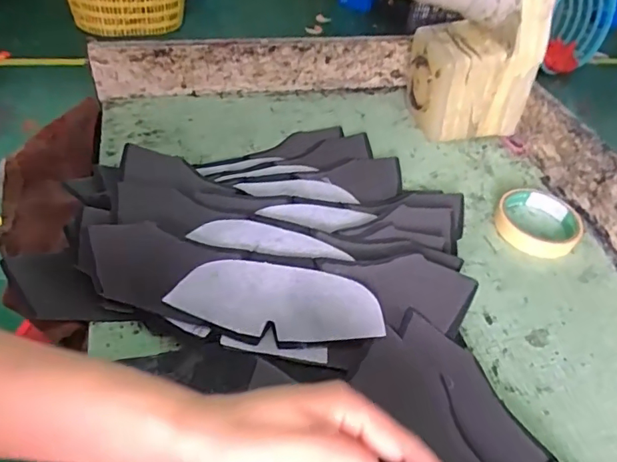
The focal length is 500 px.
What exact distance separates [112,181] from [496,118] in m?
0.475

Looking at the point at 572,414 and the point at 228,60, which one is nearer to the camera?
the point at 572,414

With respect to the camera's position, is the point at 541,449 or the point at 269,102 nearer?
the point at 541,449

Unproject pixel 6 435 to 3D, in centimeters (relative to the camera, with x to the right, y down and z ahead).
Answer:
(-15.0, 10.1, 24.6)

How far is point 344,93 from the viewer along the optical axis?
28.59 inches

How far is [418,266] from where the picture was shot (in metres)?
0.422

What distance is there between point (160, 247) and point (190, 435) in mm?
215

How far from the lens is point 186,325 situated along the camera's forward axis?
15.04 inches

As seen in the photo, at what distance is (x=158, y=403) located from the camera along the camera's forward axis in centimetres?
23.7

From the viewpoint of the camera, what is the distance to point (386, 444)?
9.74 inches

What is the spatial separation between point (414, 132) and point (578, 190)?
213mm

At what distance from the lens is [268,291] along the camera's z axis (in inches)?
15.39

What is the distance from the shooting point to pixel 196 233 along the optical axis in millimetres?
435

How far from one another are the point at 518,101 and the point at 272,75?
328 mm

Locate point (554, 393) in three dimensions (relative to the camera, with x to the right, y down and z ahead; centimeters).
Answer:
(20.1, 13.3, 40.7)

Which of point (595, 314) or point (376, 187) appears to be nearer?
point (595, 314)

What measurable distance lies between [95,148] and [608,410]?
0.583 metres

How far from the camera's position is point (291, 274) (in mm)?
400

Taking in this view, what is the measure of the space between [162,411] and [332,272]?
0.642 feet

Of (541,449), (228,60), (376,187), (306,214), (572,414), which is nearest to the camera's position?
(541,449)

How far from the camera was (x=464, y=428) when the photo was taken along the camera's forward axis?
34.2 cm

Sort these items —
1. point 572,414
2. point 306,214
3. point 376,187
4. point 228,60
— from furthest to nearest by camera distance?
point 228,60 → point 376,187 → point 306,214 → point 572,414

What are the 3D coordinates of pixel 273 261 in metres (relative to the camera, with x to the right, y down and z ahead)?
(-0.029, 0.025, 0.411)
